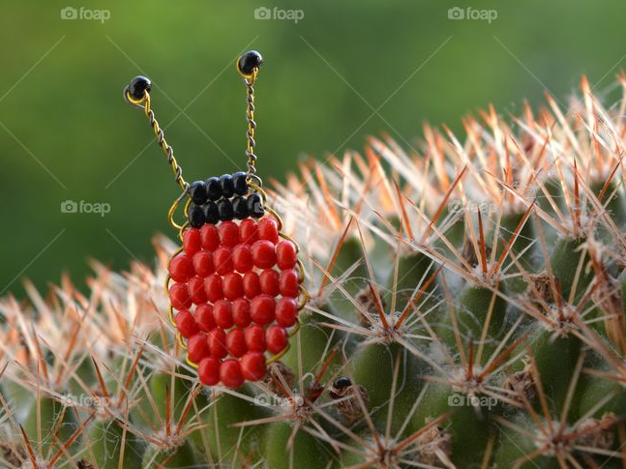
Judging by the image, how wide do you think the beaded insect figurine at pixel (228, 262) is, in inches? ~0.6 inches
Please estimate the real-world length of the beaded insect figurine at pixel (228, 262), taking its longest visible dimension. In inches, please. ~1.4 inches
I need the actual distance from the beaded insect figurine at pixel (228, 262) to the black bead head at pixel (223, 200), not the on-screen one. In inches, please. ~0.3 inches
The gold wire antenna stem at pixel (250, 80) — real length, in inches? ~0.6 inches
